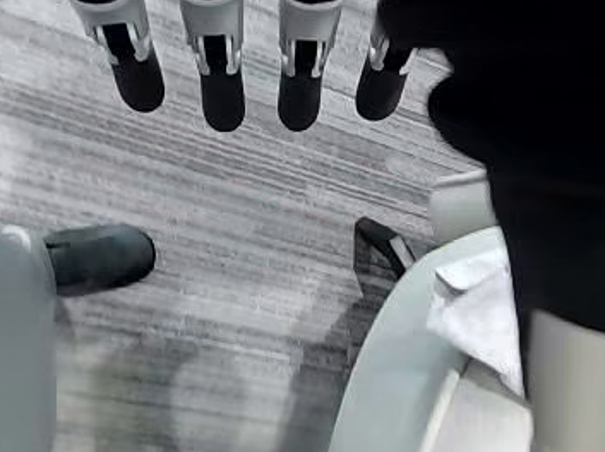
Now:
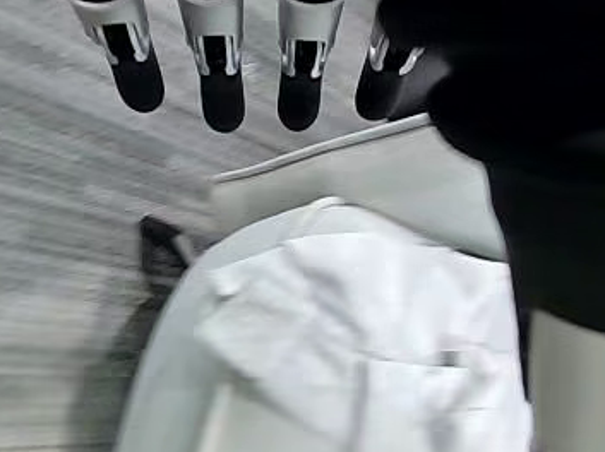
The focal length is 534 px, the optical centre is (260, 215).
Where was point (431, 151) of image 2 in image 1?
out of view
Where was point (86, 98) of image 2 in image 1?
hidden
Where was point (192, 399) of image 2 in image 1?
[408, 402]
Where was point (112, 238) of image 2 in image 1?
[329, 238]
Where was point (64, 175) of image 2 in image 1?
[290, 178]
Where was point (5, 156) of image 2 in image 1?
[244, 162]
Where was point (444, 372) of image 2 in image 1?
out of view
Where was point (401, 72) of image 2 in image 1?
on the gripper
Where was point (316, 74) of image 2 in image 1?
on the gripper
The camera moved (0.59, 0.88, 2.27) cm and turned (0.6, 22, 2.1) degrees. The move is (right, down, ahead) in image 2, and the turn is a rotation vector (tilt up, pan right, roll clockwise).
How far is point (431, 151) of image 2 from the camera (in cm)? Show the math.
Same point in image 1: out of view, so can't triangulate
Depth ~ 34.0 cm
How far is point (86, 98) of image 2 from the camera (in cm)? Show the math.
Same point in image 1: hidden, so can't triangulate
Depth ~ 58.8 cm
